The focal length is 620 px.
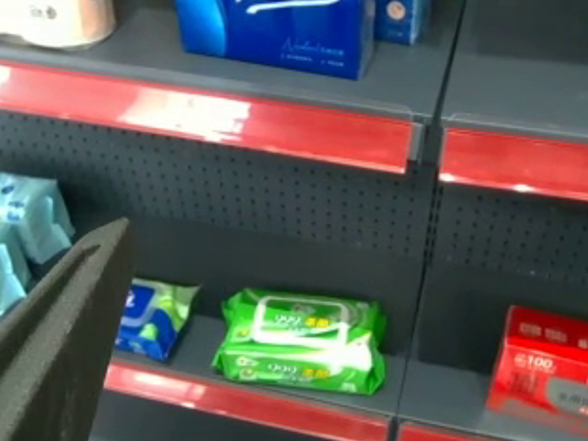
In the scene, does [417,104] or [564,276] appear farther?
[564,276]

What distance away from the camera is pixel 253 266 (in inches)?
34.64

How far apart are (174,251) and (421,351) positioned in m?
0.380

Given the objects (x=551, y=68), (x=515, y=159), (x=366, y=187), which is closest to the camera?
(x=515, y=159)

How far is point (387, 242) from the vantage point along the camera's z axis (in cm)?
89.8

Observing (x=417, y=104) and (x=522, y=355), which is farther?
(x=522, y=355)

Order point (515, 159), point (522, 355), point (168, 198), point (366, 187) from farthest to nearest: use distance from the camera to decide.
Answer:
point (168, 198)
point (366, 187)
point (522, 355)
point (515, 159)

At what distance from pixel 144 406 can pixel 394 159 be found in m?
0.801

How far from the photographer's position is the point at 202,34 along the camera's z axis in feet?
1.721

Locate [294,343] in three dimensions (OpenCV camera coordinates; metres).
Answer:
(0.002, 0.142, 0.702)

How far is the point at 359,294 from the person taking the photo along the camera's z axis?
823 millimetres

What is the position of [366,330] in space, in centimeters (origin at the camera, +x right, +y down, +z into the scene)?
(8.6, 13.0, 71.8)

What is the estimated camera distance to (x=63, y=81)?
527 millimetres

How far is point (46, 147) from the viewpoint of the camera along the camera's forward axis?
37.65 inches

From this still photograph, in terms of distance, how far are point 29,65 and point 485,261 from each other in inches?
24.69

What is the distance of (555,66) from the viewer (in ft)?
1.720

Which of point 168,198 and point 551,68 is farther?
point 168,198

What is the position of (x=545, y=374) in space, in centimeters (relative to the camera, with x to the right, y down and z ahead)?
(27.3, 16.6, 64.5)

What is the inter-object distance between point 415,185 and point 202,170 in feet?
1.003

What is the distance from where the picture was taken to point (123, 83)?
20.13 inches

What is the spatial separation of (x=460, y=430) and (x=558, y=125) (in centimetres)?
38.7

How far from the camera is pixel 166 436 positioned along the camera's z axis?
1047mm

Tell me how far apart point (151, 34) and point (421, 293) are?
49.7cm
